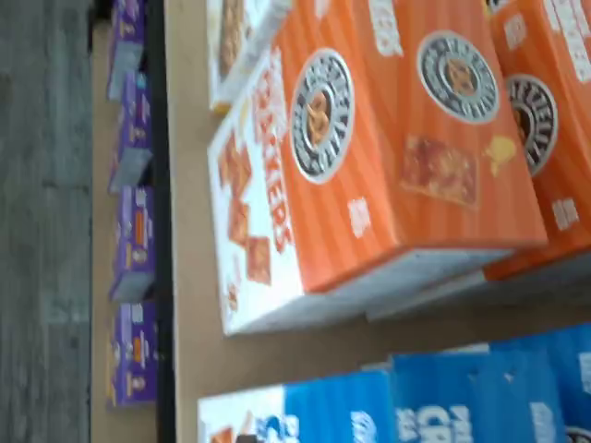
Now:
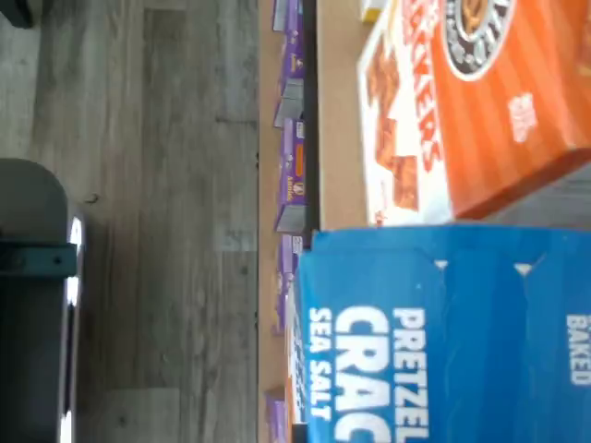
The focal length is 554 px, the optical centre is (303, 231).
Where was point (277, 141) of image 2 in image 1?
[112, 207]
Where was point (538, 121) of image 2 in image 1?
[372, 221]
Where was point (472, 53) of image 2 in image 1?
[317, 160]
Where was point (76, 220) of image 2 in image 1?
out of view
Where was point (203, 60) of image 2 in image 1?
[29, 122]
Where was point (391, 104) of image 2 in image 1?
[243, 190]
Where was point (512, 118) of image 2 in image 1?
[351, 217]
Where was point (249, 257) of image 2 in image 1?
[81, 329]
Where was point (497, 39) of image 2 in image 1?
[337, 153]
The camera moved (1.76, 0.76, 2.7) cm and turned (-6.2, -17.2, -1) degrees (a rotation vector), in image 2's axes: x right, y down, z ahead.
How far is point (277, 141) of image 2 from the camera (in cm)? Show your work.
Match in image 1: (112, 207)
Lens distortion: small
With the camera's turn undone = (112, 207) rotated by (6.2, 17.2, 1) degrees = (285, 147)
Shift in x = 285 − 277 = 8 px, too small to triangulate
Depth by eye ≈ 104.8 cm
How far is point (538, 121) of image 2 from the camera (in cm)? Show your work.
Match in image 1: (372, 221)
Lens distortion: small
With the camera's turn undone = (372, 221) rotated by (6.2, 17.2, 1) degrees = (555, 159)
Shift in y = 159 − 121 = 38 px
Pixels from centre = 159 − 231 = -72 px
Depth = (focal length × move down − pixels from centre × move ahead) ÷ shift = (554 × 0.76 − (-72) × 2.7) ÷ 38 = (421.04 − (-194.4)) ÷ 38 = 615.44 ÷ 38 = 16.2 cm
